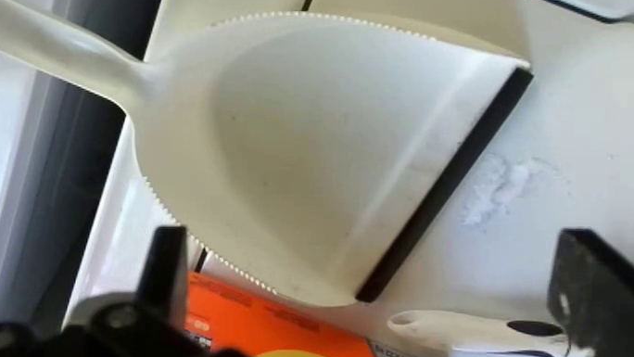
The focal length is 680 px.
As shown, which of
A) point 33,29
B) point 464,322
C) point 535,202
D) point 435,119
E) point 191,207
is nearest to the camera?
point 33,29

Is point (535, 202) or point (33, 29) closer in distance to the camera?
point (33, 29)

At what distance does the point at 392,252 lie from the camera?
1.585 ft

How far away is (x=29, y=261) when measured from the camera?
0.611 meters

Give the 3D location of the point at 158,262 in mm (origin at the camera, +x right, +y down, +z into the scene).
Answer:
(-32, 17, 133)

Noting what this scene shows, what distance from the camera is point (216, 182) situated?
0.437 metres

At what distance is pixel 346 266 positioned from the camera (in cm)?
48.9

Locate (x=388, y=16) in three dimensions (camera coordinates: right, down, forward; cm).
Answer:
(4.3, -9.9, 42.3)

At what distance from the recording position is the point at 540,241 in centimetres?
48.9

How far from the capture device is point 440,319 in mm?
516

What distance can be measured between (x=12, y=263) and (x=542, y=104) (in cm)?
44.1

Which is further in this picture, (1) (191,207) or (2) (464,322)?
(2) (464,322)

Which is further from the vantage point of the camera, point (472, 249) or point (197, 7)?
point (472, 249)

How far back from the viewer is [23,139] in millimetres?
467

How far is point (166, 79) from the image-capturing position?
389 mm

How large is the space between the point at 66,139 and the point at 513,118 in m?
0.353

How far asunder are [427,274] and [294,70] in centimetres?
18.0

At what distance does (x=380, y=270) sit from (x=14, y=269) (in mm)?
326

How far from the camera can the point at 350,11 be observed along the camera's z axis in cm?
42.5

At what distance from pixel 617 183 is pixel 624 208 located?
19mm

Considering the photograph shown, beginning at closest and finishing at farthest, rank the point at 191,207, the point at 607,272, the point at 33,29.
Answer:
the point at 607,272 < the point at 33,29 < the point at 191,207

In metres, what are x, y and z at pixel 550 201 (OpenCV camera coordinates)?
(0.154, 0.015, 0.475)

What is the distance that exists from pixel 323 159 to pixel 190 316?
0.141 m
